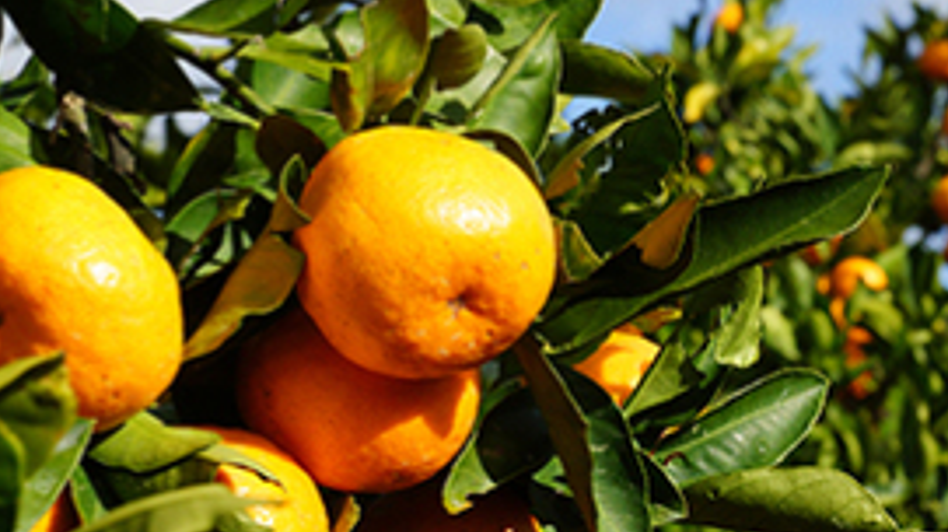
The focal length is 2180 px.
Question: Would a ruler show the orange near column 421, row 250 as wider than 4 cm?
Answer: yes

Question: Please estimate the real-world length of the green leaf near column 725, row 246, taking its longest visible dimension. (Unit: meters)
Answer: approximately 0.098 m

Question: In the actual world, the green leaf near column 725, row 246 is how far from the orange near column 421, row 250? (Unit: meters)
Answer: approximately 0.085 m

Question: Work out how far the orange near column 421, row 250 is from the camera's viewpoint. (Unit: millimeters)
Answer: approximately 530 mm

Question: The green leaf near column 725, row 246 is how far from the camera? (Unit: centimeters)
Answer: approximately 57.1 cm

